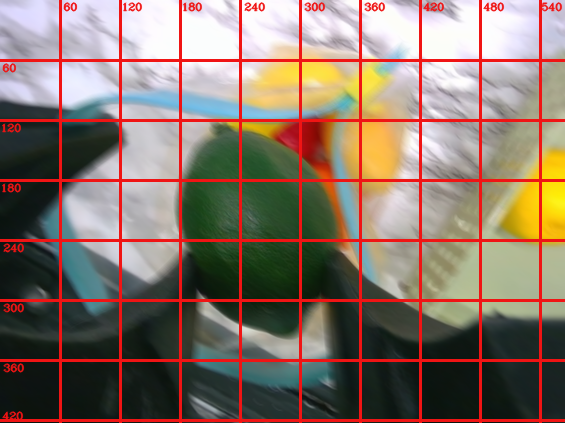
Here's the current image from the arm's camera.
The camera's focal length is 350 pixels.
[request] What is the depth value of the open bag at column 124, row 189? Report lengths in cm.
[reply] 35.6 cm
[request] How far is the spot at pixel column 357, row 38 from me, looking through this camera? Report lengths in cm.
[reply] 31.5 cm
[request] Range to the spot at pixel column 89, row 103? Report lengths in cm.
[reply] 13.3 cm
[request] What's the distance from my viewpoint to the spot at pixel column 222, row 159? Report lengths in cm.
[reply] 12.7 cm
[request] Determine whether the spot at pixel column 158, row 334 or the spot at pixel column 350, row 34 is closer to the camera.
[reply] the spot at pixel column 158, row 334
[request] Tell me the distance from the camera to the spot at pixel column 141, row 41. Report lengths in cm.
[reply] 32.8 cm
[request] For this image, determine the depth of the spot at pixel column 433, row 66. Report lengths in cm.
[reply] 31.5 cm
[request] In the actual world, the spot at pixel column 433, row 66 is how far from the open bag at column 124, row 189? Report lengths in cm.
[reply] 32.4 cm
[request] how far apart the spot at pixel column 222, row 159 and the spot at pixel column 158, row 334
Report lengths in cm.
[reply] 7.0 cm
